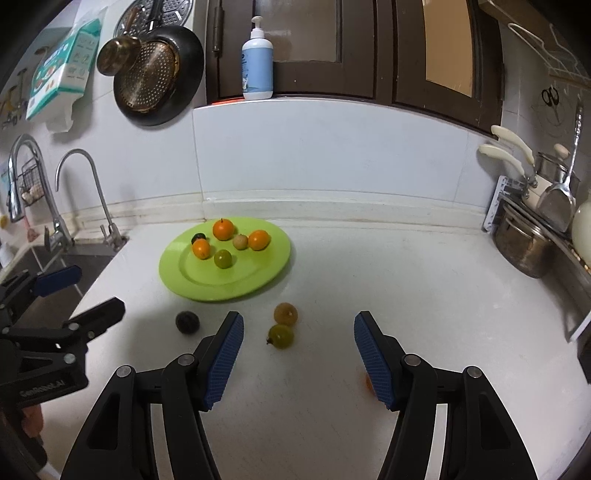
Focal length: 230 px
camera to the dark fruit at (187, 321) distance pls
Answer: The image puts the dark fruit at (187, 321) at a depth of 23.6 centimeters.
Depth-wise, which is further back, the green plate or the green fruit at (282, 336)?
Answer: For the green plate versus the green fruit at (282, 336), the deeper object is the green plate.
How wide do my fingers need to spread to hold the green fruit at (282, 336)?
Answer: The green fruit at (282, 336) has a width of 2.8 centimeters.
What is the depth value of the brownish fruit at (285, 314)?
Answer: The z-distance from the camera to the brownish fruit at (285, 314) is 25.1 centimeters.
